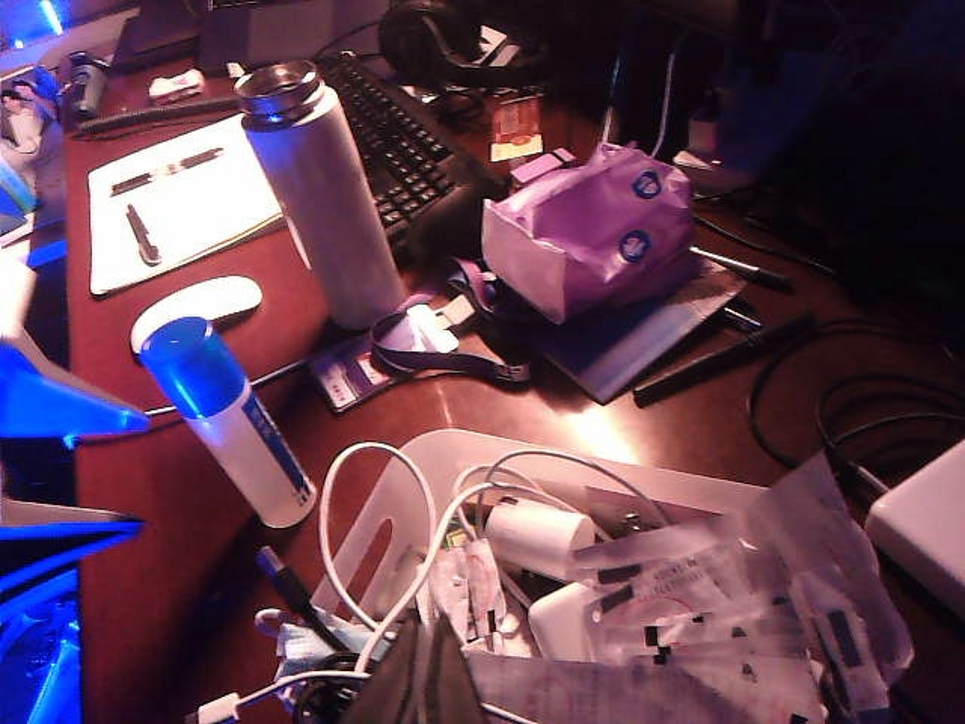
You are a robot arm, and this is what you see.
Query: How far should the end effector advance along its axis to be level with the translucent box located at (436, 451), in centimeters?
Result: Roughly 21.6 centimeters.
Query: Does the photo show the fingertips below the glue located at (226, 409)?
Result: Yes.
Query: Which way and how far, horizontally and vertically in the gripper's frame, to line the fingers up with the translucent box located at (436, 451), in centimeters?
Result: Move 2.4 centimeters to the left and 14.5 centimeters down.
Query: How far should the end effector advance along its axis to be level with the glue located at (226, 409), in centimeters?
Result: Roughly 23.3 centimeters.
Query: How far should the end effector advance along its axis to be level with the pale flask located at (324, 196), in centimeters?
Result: Roughly 39.8 centimeters.
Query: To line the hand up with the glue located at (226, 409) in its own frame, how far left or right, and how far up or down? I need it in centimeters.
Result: To line the gripper up with the glue located at (226, 409) in its own frame, it should move 13.6 centimeters to the left and 13.2 centimeters down.
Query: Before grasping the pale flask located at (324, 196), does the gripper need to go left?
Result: Yes.
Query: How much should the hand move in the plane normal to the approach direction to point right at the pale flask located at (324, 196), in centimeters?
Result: The alignment correction needed for the pale flask located at (324, 196) in the gripper's frame is 11.4 centimeters to the left and 7.0 centimeters down.
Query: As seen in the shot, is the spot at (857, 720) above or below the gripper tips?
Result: In the shot, the spot at (857, 720) is below the gripper tips.
